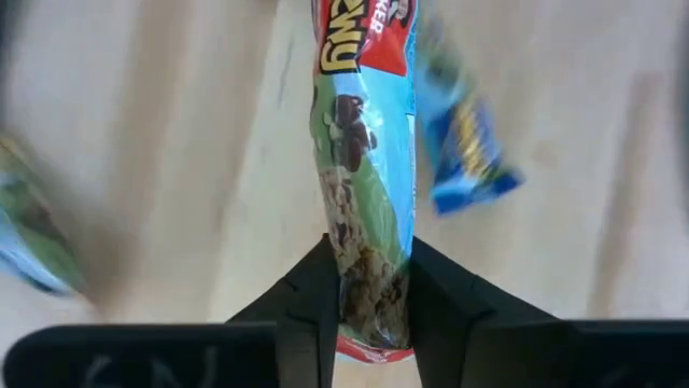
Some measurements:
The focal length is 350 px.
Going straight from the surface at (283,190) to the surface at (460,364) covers one hundred twenty-eight millimetres.
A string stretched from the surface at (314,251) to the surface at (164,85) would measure one hundred forty-four millimetres.
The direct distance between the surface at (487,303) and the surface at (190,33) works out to one hundred eighty-nine millimetres.
